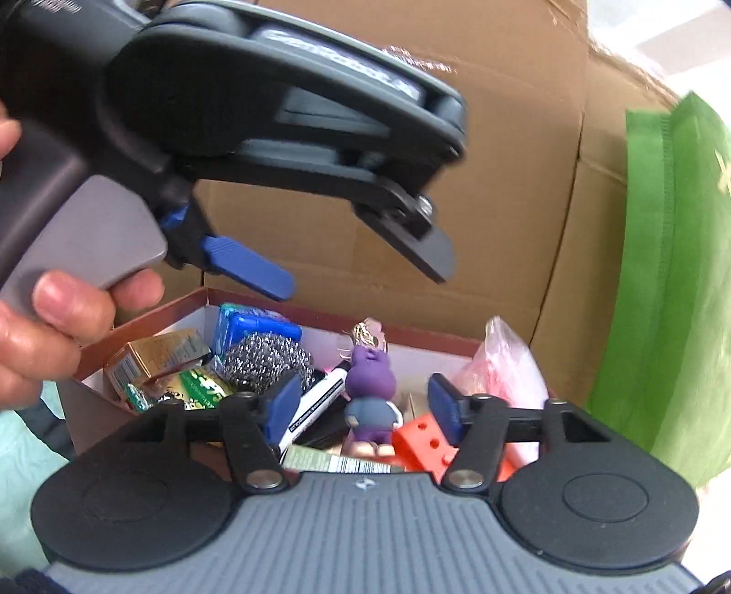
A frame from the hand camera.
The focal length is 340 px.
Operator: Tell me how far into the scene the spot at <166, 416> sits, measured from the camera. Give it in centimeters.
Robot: 7.4 centimeters
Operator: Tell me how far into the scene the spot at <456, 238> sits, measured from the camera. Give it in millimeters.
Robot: 279 millimeters
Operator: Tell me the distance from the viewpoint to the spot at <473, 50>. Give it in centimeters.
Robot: 23.0 centimeters
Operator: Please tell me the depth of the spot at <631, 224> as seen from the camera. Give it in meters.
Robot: 0.220 meters
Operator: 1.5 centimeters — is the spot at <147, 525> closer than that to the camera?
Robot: no
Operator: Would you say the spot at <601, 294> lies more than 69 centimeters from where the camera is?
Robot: no
